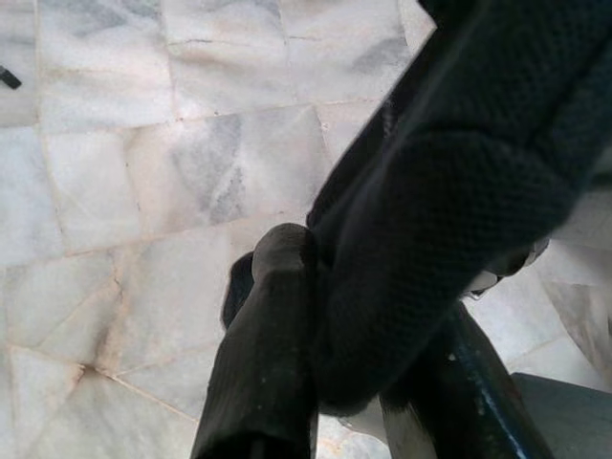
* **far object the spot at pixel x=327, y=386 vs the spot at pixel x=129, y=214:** the spot at pixel x=129, y=214
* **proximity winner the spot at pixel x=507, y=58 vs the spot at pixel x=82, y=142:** the spot at pixel x=507, y=58
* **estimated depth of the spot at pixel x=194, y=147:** 33.3 in
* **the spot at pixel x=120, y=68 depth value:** 34.2 in
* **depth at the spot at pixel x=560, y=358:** 33.8 in
